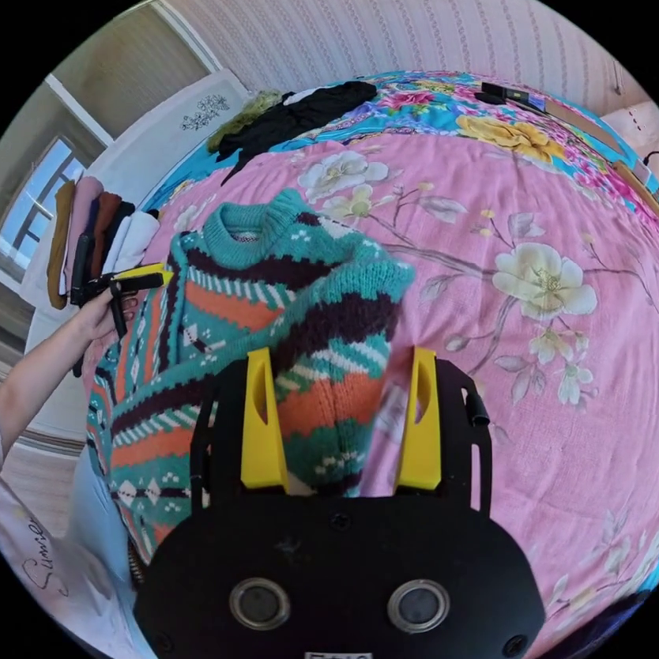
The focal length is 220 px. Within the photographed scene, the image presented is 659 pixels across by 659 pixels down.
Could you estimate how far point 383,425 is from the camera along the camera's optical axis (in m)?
0.150

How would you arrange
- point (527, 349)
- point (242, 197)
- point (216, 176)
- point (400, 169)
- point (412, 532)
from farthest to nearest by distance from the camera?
point (216, 176), point (242, 197), point (400, 169), point (527, 349), point (412, 532)

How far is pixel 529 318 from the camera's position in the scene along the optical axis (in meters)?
0.135

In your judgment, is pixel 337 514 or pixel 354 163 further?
pixel 354 163

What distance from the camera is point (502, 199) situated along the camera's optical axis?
0.185 metres

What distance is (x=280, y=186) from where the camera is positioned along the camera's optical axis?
0.336 m

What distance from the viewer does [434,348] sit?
0.157 meters

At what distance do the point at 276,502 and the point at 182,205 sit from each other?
800 mm

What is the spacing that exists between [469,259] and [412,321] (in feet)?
0.271

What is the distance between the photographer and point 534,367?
122 mm

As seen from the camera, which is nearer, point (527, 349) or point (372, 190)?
point (527, 349)

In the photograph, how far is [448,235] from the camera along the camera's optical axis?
0.188m

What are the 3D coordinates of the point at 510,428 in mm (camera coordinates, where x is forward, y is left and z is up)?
(114, -129, -68)

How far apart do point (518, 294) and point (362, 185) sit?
224 mm

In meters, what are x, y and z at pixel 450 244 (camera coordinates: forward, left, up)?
(0.184, -0.113, 0.083)

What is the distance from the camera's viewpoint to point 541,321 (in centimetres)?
13.0

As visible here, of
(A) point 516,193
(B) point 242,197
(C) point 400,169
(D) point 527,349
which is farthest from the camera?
(B) point 242,197

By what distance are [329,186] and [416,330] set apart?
239 mm

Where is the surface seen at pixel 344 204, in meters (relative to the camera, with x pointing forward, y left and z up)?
(0.251, -0.017, 0.155)

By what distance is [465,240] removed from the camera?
0.591 feet

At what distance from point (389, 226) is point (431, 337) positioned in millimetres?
126

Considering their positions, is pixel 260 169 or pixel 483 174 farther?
pixel 260 169

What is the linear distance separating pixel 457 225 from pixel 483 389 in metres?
0.161
